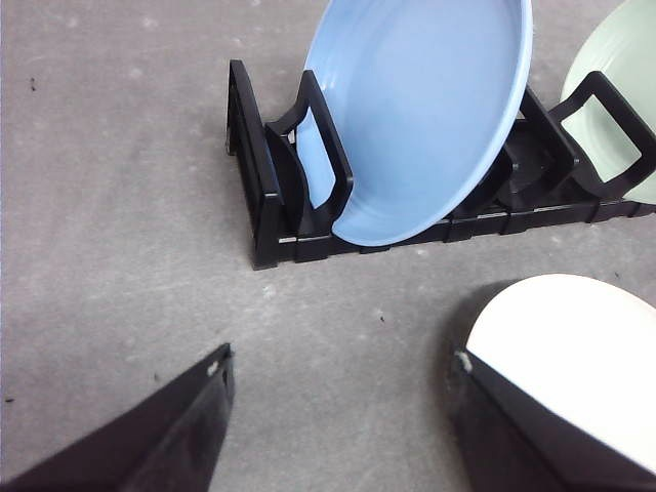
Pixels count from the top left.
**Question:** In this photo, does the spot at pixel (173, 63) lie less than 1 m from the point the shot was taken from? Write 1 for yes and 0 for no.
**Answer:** 1

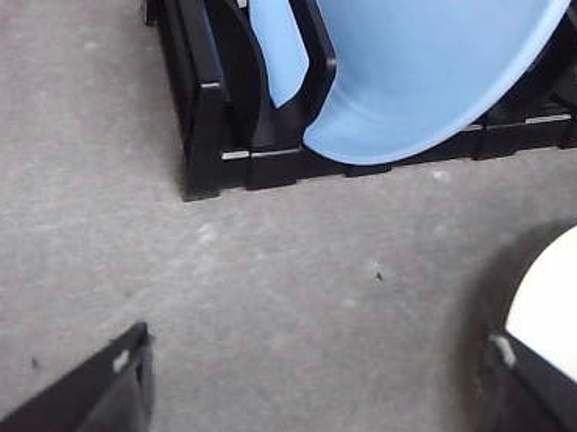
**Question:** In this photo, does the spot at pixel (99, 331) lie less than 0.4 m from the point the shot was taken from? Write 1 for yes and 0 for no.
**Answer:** 1

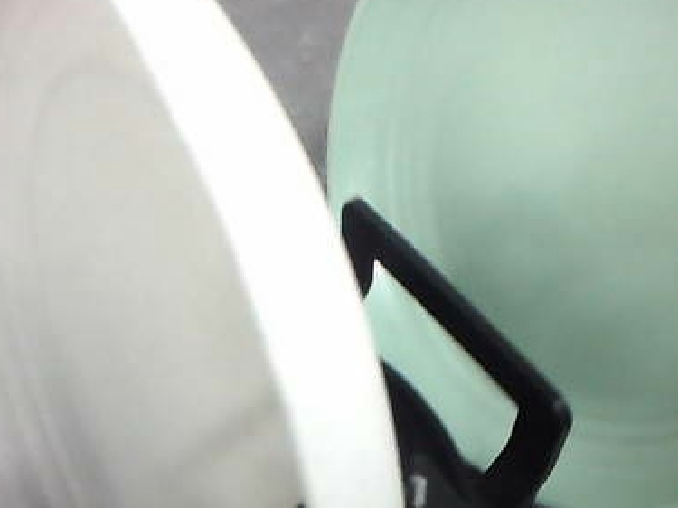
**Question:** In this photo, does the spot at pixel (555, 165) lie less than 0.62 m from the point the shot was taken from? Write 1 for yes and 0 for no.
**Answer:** 1

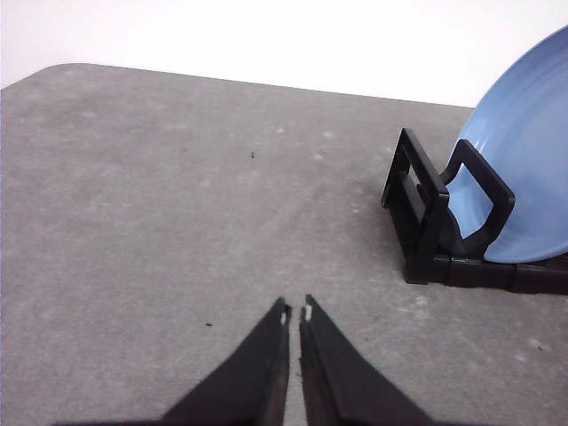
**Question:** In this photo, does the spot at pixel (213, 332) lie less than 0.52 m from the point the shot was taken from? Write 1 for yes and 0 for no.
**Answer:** 1

